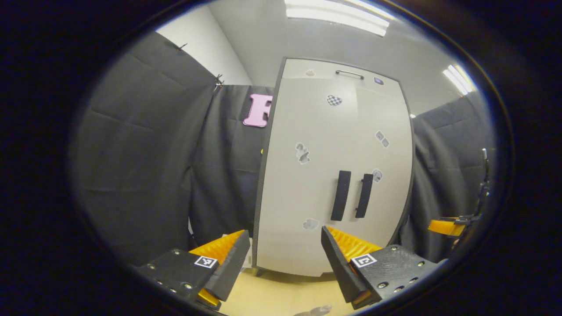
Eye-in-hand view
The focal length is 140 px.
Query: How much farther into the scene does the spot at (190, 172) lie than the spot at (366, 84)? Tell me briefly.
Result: About 19.3 inches further away.
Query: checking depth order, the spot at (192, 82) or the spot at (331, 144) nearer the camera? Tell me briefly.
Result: The spot at (331, 144), I think.
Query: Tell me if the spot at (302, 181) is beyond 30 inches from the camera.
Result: Nope.
